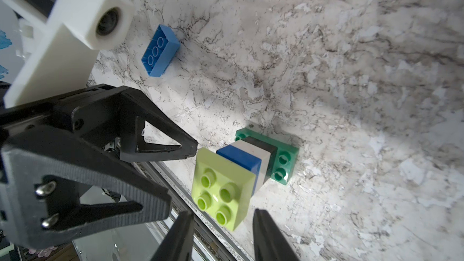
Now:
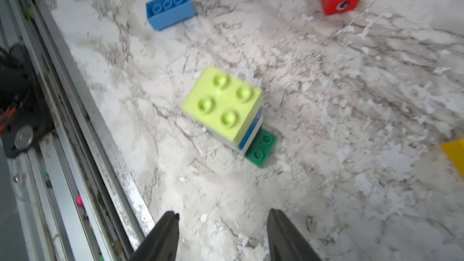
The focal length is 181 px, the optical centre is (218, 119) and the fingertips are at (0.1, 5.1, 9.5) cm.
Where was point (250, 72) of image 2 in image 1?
[250, 82]
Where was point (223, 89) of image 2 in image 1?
[211, 187]
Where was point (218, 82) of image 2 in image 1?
[207, 181]
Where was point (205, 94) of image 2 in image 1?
[202, 189]
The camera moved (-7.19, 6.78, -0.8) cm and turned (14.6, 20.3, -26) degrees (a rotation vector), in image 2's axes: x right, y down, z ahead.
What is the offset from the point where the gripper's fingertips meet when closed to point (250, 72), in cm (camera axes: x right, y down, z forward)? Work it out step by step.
Same point in image 1: (250, 82)
Lens distortion: small
Without the rotation = (250, 82) rotated by (-14.6, -20.3, 26) degrees = (189, 131)
Shift in x = 189 - 250 = -61 px
Pixels from centre = 189 - 218 = -29 px
Depth = (focal length · move right - pixels from centre · move ahead) / shift = (181 · (-7.19) - (-29) · (-0.8)) / (-61) = (-1301.39 - 23.2) / (-61) = -1324.59 / (-61) = 21.7 cm
Right of the camera ≈ 3.8 cm
Down from the camera ≈ -5.3 cm
From the fingertips = (right, down, depth) - fingertips = (3.8, -5.3, 21.7) - (0.1, 5.1, 9.5) = (3.7, -10.4, 12.2) cm
Is that point where the fingertips would close? no
